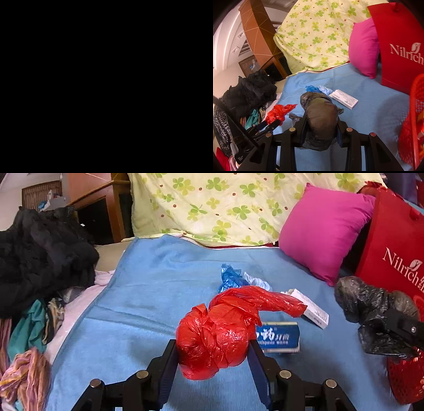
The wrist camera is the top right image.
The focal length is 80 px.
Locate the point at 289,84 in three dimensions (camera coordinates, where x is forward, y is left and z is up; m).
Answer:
(0.753, 0.299, 0.082)

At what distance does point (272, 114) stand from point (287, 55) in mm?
1057

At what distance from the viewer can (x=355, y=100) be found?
0.284 meters

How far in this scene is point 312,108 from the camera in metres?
0.103

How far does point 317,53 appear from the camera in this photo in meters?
0.891

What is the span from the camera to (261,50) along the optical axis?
848 millimetres

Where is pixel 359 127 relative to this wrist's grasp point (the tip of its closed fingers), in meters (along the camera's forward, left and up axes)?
(0.079, -0.120, -0.070)

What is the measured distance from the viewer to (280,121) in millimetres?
211

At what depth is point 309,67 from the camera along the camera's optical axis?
35.73 inches

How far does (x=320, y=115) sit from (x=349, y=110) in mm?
216

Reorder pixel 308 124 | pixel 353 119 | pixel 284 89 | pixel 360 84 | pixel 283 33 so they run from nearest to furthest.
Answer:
pixel 308 124 → pixel 353 119 → pixel 360 84 → pixel 284 89 → pixel 283 33

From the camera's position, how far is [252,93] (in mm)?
611

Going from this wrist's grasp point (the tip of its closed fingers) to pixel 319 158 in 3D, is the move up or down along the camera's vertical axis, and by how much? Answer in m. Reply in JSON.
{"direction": "down", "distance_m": 0.156}

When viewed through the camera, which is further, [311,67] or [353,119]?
[311,67]

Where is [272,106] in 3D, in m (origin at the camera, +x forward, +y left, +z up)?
(0.672, 0.453, -0.126)

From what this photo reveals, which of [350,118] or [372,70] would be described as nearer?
[350,118]

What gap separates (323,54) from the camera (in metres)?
0.870

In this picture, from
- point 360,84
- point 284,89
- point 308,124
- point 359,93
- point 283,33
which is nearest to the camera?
point 308,124

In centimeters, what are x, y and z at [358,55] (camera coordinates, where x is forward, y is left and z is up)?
(38.5, -21.9, 21.1)

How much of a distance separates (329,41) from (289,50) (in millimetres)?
516

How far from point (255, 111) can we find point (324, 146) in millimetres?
765

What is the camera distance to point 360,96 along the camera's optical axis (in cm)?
30.5

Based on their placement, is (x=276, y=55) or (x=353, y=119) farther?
(x=276, y=55)

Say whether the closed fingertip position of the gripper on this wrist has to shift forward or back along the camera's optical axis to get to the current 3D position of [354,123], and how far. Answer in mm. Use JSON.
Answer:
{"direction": "forward", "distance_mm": 98}

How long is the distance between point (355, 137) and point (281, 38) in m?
1.312

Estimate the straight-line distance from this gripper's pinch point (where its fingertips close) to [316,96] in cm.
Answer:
3.2

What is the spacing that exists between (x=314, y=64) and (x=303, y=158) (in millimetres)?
854
